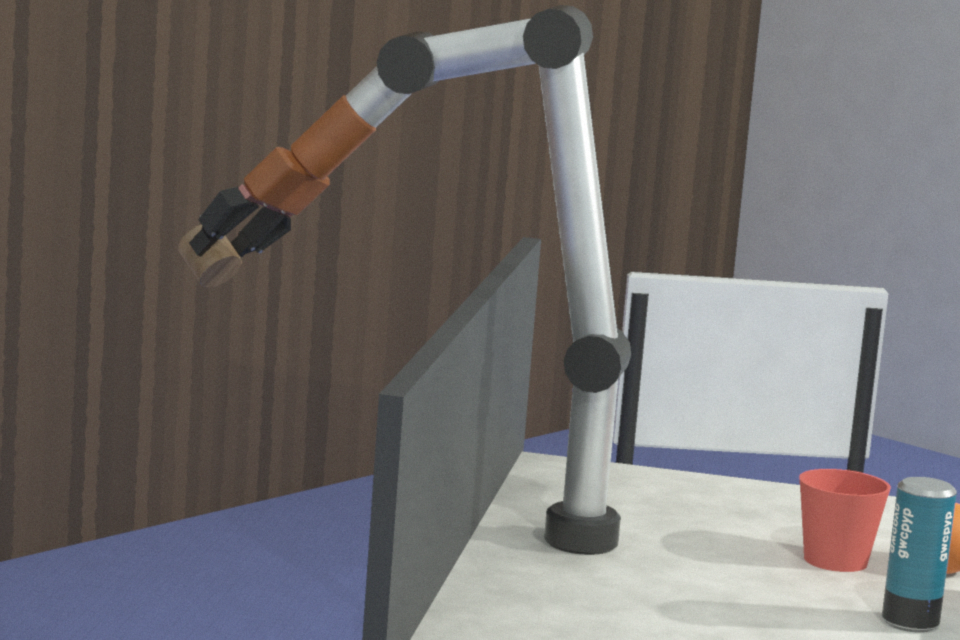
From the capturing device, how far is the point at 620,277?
233.32 inches

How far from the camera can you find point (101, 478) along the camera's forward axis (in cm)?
470.7

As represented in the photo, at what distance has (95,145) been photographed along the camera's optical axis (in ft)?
14.818

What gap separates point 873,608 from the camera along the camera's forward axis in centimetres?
210.0

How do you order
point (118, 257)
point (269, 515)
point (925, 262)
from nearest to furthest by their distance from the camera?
1. point (118, 257)
2. point (269, 515)
3. point (925, 262)

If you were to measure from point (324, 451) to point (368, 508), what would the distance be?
0.657ft

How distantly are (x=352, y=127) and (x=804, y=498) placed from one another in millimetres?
571

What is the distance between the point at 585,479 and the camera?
2185 millimetres

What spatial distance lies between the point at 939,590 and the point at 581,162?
516 millimetres

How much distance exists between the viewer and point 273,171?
2183 mm

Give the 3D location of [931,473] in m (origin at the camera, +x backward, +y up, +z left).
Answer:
(-5.738, -0.392, -1.152)

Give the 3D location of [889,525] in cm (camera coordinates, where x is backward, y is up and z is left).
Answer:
(-236.2, -21.6, -43.0)

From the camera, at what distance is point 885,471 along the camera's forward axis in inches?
225.34

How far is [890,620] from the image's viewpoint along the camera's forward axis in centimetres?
204.9

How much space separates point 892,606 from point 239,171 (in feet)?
9.765

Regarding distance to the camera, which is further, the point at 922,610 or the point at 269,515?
the point at 269,515

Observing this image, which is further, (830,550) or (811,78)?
(811,78)
